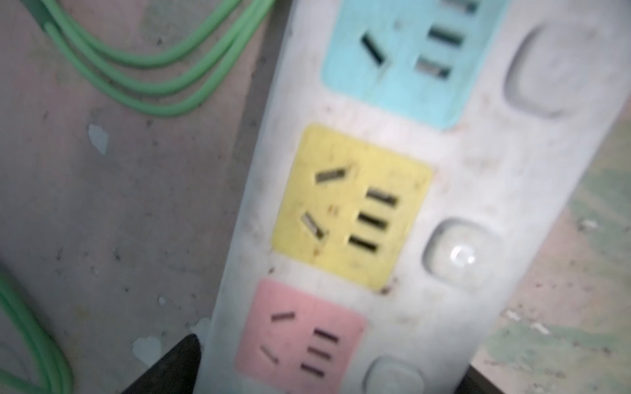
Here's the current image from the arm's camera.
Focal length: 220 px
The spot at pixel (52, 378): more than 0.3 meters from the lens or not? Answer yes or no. No.
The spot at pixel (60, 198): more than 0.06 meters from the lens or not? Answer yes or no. Yes.
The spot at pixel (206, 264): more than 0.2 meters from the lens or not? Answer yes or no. No.
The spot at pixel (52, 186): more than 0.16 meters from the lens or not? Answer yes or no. No.
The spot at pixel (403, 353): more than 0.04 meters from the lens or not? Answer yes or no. Yes.
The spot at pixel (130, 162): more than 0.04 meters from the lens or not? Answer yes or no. Yes.
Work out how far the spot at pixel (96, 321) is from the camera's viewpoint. 0.116 meters.
